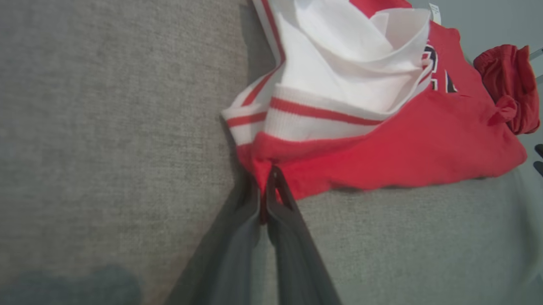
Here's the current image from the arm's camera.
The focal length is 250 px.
**please estimate depth for pixel (15,88)**
0.068 meters

**what is distance of pixel (292,107) to the camera**
0.088 meters

**which one closer to camera, pixel (468,139) or pixel (312,230)?**
pixel (312,230)

**Depth to pixel (424,121), please.**
0.188 meters

**camera distance: pixel (234,7) less than pixel (62,130)? True or false?**
false

